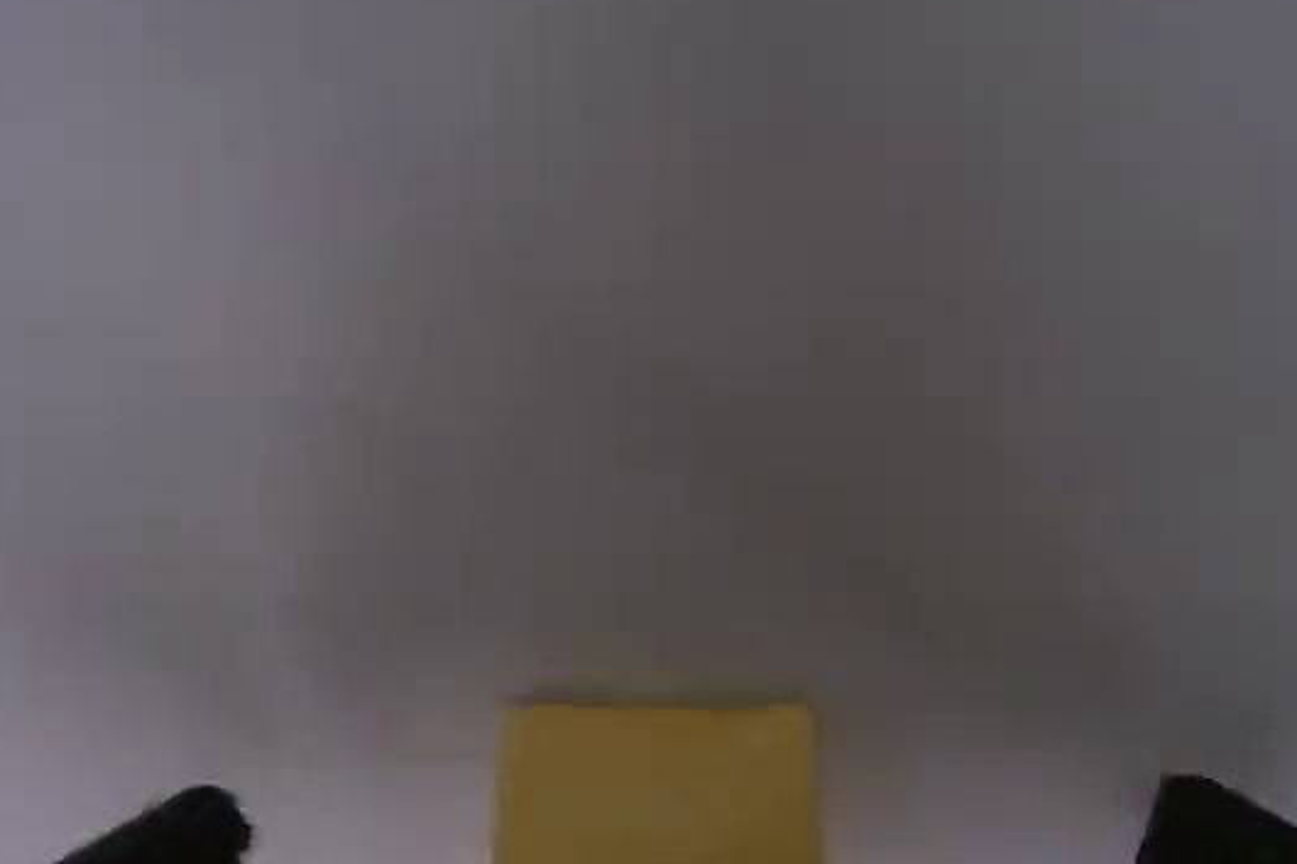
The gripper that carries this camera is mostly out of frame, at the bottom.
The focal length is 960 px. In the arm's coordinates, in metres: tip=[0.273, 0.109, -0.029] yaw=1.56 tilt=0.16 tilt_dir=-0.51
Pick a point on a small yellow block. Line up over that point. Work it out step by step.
Small yellow block: pixel (659, 830)
Spot straight below the gripper: (700, 838)
Offset right in the picture ≈ -0.004 m
Offset up in the picture ≈ 0.002 m
Picture right, in the arm's axes = (cos(yaw), sin(yaw)) = (cos(1.56), sin(1.56)) = (0.011, 1.000)
Picture up, in the arm's axes = (-sin(yaw), cos(yaw)) = (-1.000, 0.011)
Move = offset right * picture right + offset up * picture up = -0.004 * (0.011, 1.000) + 0.002 * (-1.000, 0.011) = (-0.002, -0.004) m
Target = tip + move = (0.273, 0.109) + (-0.002, -0.004) = (0.271, 0.105) m
Distance to move = sqrt((-0.002)^2 + (-0.004)^2) = 0.004 m
Lined up already (within 0.02 m)? 0.004 < 0.02, so yes
